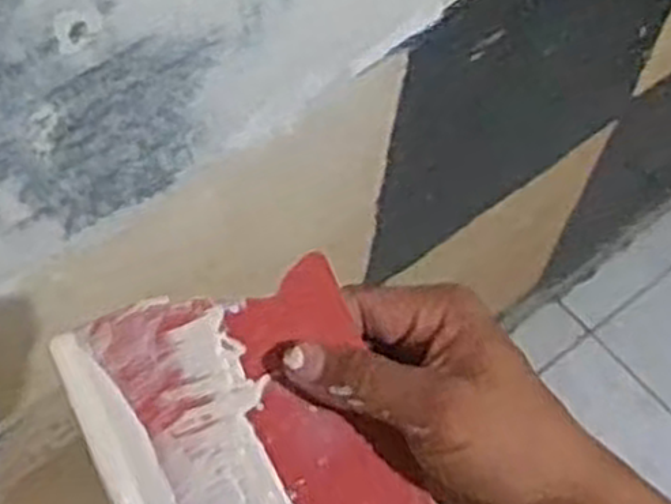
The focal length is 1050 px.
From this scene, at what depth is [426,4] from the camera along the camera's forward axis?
737mm

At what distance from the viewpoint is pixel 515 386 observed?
1.305 ft

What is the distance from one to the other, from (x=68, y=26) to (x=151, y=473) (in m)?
0.24

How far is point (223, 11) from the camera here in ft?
1.91

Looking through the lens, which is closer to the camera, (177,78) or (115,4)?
(115,4)

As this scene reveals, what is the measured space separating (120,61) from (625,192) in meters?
1.27

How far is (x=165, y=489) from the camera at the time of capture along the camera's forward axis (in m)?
0.38

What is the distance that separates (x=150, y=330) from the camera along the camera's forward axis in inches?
15.20

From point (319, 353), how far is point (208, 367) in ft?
0.14

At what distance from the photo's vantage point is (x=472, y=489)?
0.39m

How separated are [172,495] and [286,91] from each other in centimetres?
37.3

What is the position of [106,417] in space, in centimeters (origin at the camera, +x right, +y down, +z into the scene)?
(-8.3, 6.0, 37.8)

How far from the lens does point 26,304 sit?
0.67 metres

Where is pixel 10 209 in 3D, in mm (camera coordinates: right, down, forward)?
(-183, -24, 582)

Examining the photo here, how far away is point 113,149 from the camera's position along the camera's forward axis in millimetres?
609

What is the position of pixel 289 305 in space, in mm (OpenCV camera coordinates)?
(-18, 20, 395)

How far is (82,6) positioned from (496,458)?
0.29 m

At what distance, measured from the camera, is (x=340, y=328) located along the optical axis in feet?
1.31

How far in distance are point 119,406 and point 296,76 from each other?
36.0 cm
